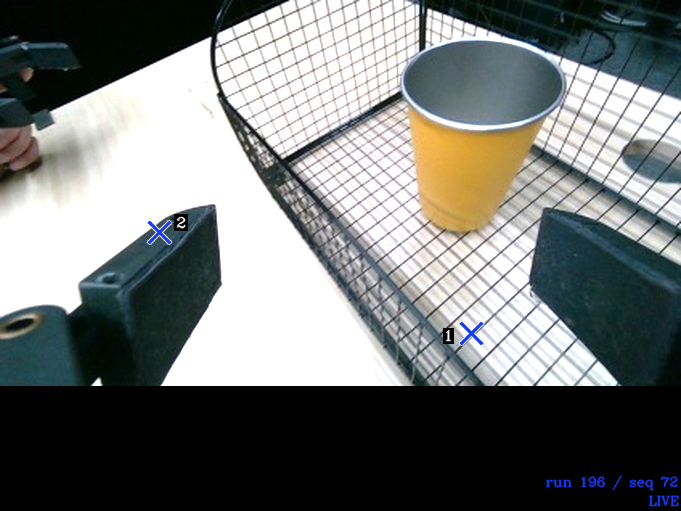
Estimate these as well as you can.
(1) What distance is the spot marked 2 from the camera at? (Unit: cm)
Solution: 7.4 cm
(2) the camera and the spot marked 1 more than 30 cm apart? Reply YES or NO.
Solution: NO
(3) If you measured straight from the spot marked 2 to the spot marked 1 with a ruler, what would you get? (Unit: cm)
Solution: 20.8 cm
